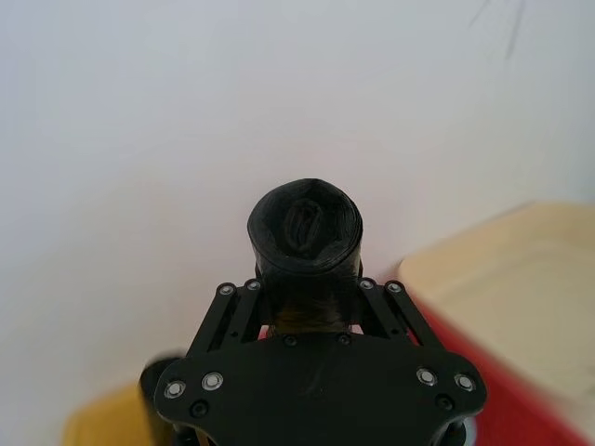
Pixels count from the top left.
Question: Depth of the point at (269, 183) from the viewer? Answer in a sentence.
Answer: The point at (269, 183) sits 35.0 centimeters from the camera.

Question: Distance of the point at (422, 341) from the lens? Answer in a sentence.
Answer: As far as I can tell, the point at (422, 341) is 13.5 centimeters from the camera.

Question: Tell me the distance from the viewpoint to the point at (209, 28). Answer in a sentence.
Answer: In camera coordinates, the point at (209, 28) has a depth of 27.5 centimeters.

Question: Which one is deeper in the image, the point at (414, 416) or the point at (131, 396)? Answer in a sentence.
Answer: Checking the point at (131, 396) against the point at (414, 416), the farther from the camera turns out to be the point at (131, 396).

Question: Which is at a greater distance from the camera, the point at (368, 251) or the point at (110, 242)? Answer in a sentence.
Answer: Depth comparison of the point at (368, 251) and the point at (110, 242): the farther is the point at (368, 251).

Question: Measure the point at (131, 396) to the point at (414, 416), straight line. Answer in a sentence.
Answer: The distance from the point at (131, 396) to the point at (414, 416) is 32.3 centimeters.

